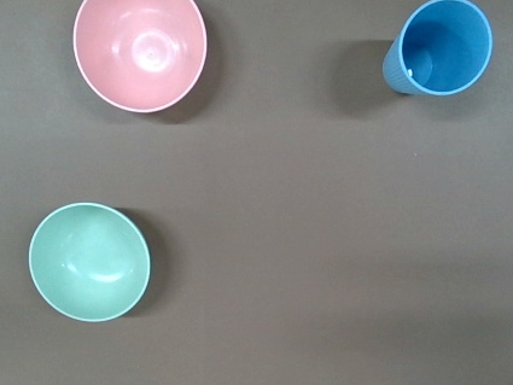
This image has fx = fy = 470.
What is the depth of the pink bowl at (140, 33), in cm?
48.1
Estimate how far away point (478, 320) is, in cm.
56.8
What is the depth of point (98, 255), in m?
0.561
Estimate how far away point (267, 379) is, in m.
0.591
